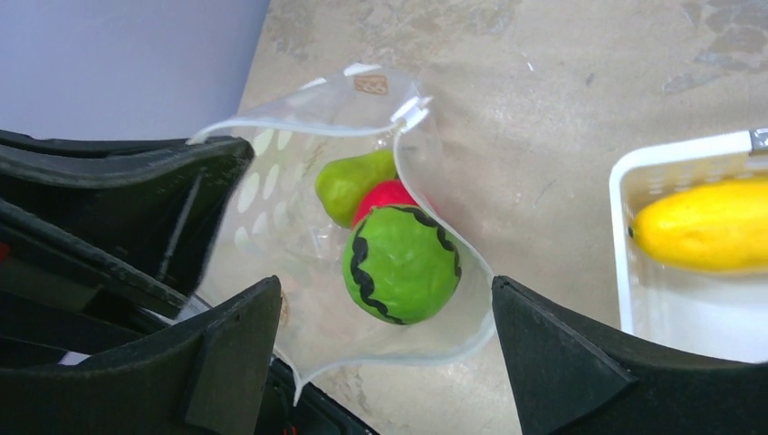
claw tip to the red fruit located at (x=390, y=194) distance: 167 mm
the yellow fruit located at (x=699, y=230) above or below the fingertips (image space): above
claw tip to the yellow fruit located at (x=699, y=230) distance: 190 mm
